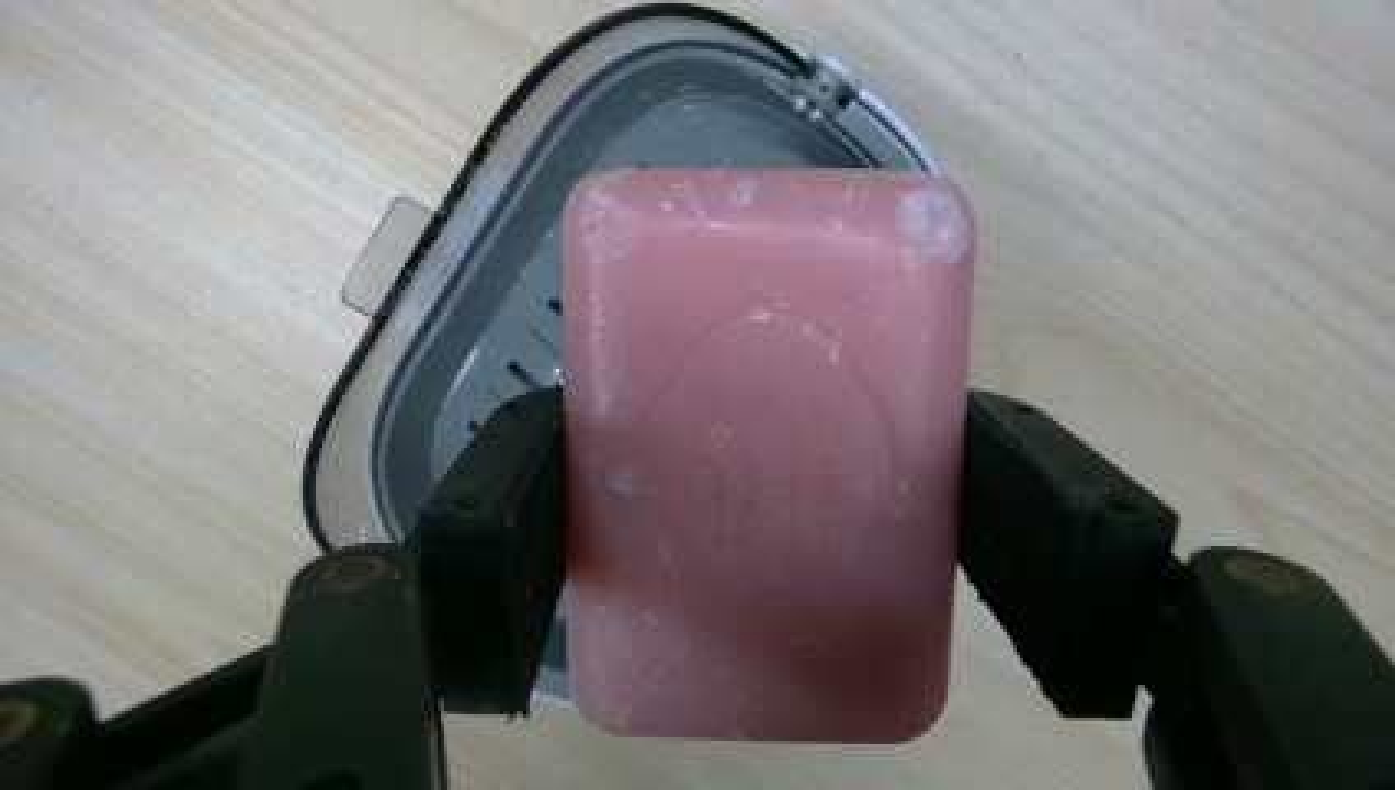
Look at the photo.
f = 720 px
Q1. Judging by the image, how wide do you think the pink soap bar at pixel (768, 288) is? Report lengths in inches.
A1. My estimate is 1.9 inches.

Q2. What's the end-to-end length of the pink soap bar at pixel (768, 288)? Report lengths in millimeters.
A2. It's about 71 millimeters long.

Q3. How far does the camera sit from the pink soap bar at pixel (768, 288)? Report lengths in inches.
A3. I'd estimate 3.3 inches.

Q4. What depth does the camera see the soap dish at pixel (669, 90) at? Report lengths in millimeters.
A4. About 136 millimeters.

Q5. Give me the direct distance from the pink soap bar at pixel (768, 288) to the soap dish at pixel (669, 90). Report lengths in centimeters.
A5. Just about 7.0 centimeters.

